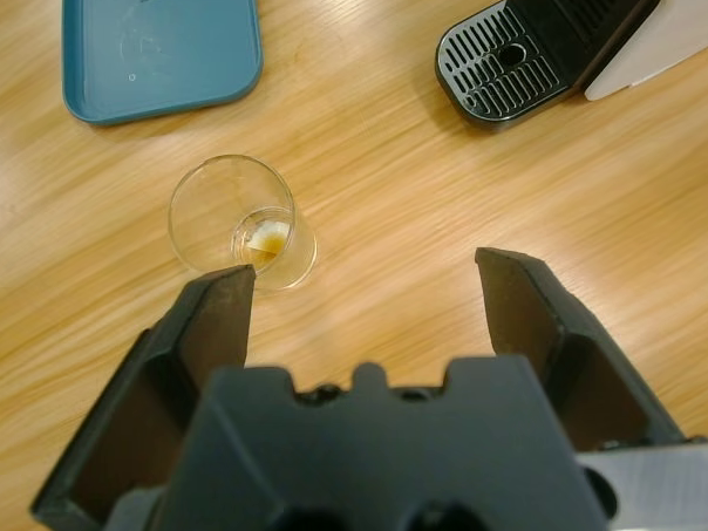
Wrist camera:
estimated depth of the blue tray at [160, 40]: 311 mm.
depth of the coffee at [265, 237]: 279 mm.
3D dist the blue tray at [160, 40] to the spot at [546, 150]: 332 mm.
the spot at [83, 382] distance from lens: 273 mm.
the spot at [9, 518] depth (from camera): 261 mm.
